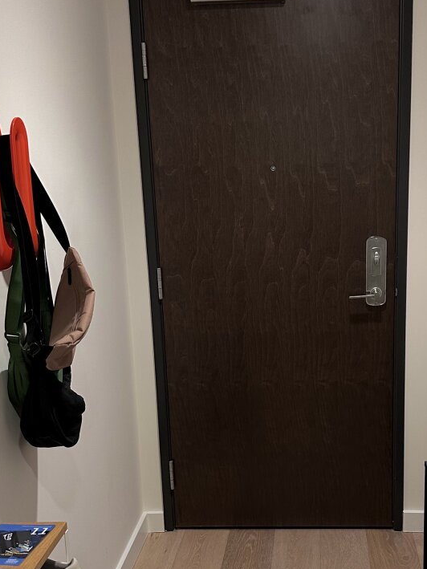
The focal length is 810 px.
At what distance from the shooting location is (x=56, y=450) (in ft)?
7.60

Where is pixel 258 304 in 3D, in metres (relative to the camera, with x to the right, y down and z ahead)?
(0.17, 0.08, 3.17)

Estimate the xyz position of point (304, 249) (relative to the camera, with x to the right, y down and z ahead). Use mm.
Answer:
(349, -133, 3116)

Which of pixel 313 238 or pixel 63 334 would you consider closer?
pixel 63 334

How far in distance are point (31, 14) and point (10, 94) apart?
1.03ft

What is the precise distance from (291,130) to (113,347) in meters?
1.04

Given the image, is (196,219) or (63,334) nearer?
(63,334)

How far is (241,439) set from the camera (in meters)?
3.27

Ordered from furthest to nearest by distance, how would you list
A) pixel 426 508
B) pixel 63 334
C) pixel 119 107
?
pixel 119 107
pixel 426 508
pixel 63 334

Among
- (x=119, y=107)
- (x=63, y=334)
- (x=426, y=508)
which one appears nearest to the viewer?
(x=63, y=334)

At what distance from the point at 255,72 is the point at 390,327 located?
108 centimetres

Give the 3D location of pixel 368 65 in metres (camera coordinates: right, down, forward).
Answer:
(0.57, -0.79, 3.01)

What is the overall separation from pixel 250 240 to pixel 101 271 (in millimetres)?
604

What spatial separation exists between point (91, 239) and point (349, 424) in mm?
1265

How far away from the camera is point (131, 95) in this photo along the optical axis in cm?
314

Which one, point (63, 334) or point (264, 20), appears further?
point (264, 20)

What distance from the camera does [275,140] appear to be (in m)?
3.08

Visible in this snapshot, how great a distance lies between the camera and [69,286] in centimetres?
194

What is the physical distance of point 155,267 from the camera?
127 inches

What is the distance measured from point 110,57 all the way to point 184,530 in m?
1.89

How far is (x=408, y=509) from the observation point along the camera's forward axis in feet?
10.7

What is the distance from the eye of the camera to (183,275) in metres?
3.20

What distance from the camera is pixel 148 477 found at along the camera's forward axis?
3.36 m
